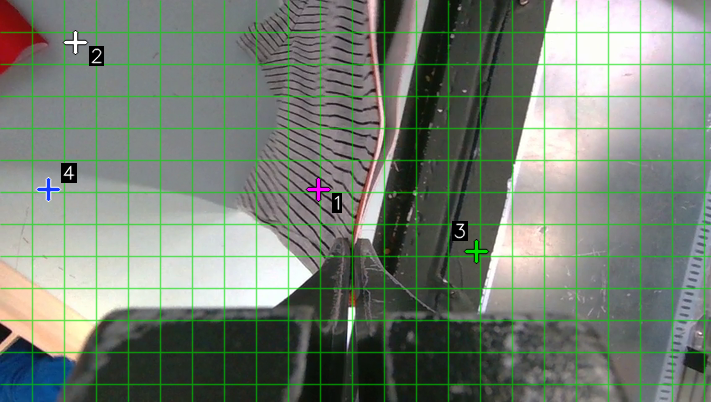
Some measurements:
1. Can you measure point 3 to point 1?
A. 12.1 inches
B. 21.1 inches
A
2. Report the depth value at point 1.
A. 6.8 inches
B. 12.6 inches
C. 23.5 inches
A
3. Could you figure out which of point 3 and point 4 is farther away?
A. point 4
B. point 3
B
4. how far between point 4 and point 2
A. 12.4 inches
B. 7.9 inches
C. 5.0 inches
C
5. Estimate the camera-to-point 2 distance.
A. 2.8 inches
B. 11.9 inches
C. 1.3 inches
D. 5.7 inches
B
